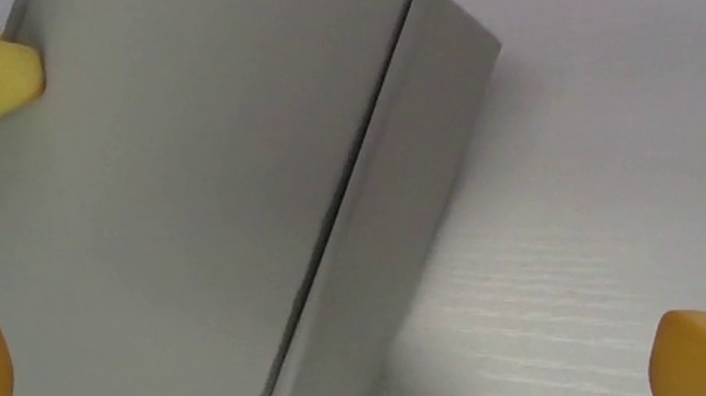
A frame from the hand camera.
From the end effector fingertips to the paper box seen at 188,204 it is 0.064 metres.
